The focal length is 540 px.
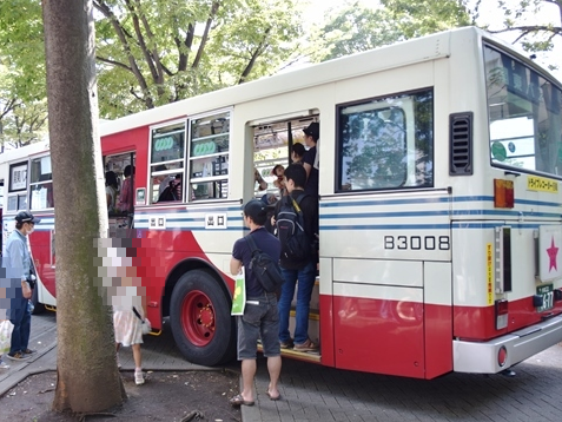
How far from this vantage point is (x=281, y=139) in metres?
7.66

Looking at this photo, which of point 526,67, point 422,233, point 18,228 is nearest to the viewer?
point 422,233

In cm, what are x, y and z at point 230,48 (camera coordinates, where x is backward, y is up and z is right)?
(-1384, 419, -131)

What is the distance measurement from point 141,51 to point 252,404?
32.9ft

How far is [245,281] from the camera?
4.86 metres

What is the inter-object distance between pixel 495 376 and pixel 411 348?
1.85m

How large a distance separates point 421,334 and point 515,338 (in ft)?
2.45

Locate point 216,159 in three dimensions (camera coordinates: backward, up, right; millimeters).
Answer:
(-6198, 593, -751)

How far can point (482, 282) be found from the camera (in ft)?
13.8

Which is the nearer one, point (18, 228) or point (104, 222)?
point (104, 222)

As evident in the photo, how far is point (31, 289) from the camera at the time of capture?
6571 millimetres

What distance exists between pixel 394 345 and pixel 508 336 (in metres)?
0.90

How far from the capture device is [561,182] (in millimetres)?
5549

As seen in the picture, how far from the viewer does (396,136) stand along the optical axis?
4.71 m

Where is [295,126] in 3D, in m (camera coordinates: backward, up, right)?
(-7.14, 1.12, 0.18)

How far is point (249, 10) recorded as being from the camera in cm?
1269

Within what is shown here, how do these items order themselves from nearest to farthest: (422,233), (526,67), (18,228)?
1. (422,233)
2. (526,67)
3. (18,228)

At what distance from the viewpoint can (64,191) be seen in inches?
181

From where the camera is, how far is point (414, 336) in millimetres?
4429

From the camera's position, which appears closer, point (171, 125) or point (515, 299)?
point (515, 299)

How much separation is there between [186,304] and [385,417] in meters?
2.76

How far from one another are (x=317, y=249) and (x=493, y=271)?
68.8 inches

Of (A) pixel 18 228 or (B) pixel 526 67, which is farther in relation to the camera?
(A) pixel 18 228
